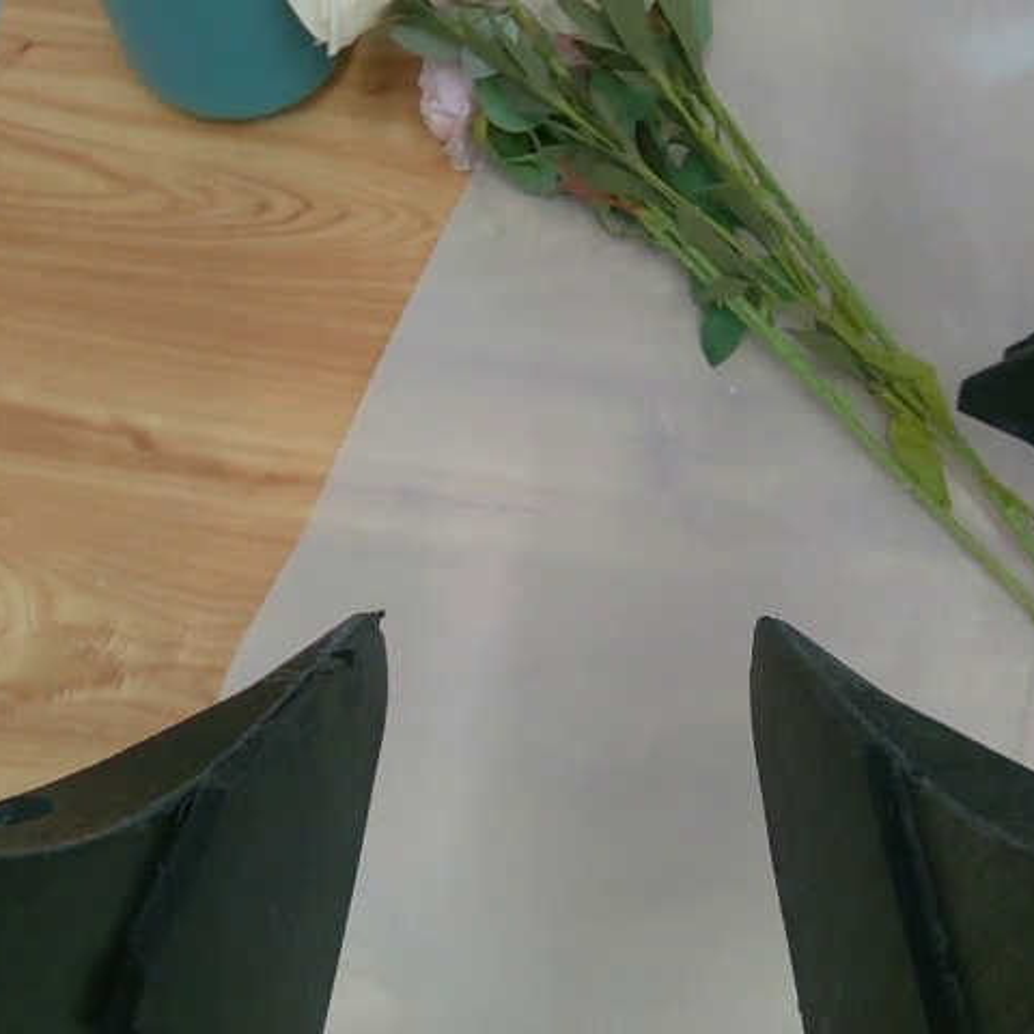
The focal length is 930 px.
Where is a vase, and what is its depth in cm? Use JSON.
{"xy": [225, 54], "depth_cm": 37.3}
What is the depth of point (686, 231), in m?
0.377
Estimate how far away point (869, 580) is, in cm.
37.8
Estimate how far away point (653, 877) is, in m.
0.346
